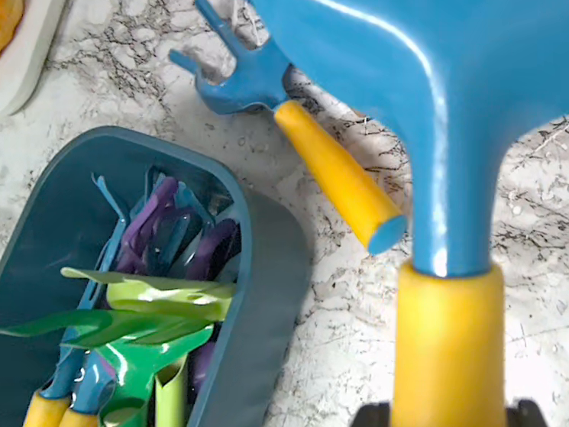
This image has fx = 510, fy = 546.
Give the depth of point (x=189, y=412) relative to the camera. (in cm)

28.8

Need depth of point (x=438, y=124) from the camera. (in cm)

6.9

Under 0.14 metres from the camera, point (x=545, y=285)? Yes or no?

no

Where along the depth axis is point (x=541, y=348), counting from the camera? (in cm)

21.9

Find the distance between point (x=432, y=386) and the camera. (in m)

0.072

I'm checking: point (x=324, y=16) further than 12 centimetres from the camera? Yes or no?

no

